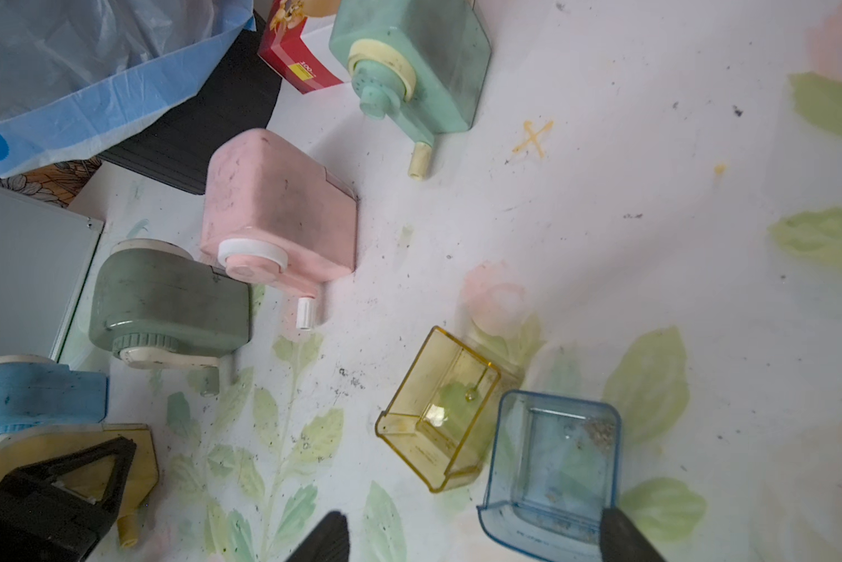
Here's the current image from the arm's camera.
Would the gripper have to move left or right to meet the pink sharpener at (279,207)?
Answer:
left
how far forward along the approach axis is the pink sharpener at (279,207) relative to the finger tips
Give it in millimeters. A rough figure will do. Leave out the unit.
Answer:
147
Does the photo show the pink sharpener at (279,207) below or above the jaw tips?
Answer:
above
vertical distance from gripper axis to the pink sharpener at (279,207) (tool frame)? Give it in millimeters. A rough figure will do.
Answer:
43 up
